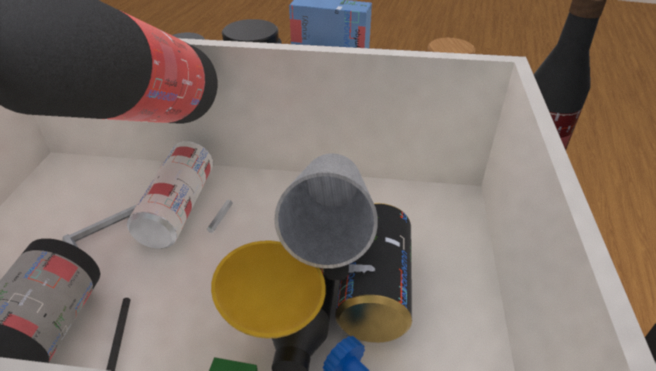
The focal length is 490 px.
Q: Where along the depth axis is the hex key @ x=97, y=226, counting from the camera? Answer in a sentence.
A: The range from the camera to the hex key @ x=97, y=226 is 541 millimetres.
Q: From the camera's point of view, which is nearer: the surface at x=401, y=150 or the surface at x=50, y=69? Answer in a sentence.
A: In this photo, of the surface at x=401, y=150 and the surface at x=50, y=69, the one closer to the camera is the surface at x=50, y=69.
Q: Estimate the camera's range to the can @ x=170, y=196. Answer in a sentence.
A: The camera is separated from the can @ x=170, y=196 by 516 millimetres.
